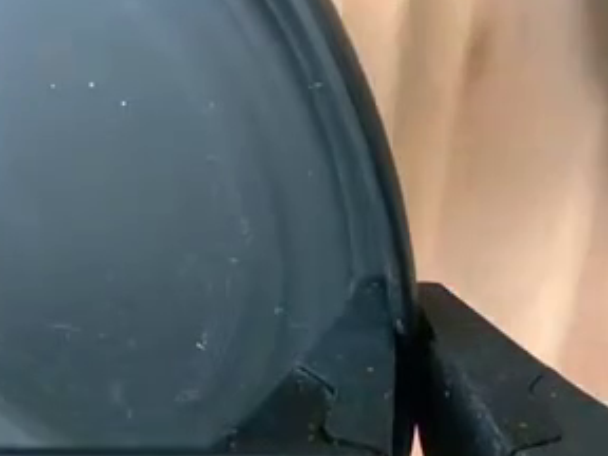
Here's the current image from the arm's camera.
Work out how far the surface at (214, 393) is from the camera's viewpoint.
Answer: The surface at (214, 393) sits about 14 centimeters away.
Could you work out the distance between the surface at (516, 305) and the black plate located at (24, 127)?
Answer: About 15 centimeters apart.
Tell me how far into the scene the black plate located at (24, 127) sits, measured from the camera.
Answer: Maybe 14 centimeters.
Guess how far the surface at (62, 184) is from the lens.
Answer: Roughly 14 centimeters.
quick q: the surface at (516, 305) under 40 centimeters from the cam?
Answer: Yes.
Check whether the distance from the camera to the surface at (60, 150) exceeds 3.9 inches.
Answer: Yes.
